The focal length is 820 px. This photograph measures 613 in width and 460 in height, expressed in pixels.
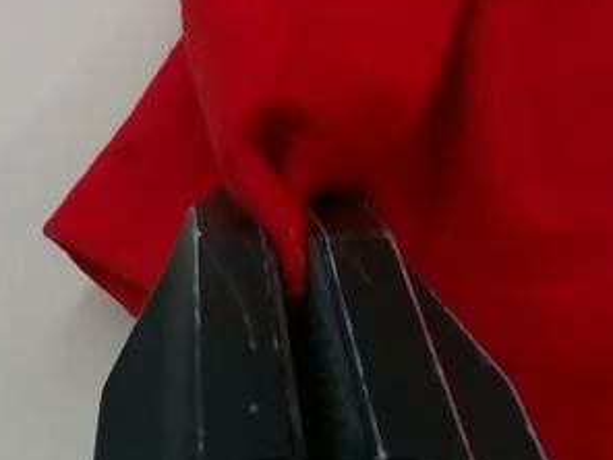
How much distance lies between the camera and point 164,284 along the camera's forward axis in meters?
0.071

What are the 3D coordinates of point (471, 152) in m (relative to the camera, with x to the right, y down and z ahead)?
(0.019, -0.009, 0.101)

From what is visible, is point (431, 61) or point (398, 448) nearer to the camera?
point (398, 448)

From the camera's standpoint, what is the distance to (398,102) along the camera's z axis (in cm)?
9.5

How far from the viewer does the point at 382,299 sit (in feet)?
0.230

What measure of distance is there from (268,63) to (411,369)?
0.039 meters

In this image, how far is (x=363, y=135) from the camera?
0.296 feet

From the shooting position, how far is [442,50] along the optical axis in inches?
3.96

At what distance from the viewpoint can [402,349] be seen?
0.220 ft

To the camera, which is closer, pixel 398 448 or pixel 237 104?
pixel 398 448

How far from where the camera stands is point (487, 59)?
10.4 centimetres

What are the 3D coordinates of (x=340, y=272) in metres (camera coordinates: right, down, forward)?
(0.003, 0.003, 0.071)

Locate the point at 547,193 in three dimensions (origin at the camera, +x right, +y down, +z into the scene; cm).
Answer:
(2.7, -0.4, 9.9)

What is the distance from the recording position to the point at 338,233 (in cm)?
7.6

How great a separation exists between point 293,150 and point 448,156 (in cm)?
2.4

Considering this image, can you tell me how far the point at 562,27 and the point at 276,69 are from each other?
4.0 cm

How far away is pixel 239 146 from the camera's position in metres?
0.083

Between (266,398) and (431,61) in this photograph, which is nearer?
(266,398)

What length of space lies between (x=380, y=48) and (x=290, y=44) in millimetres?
12
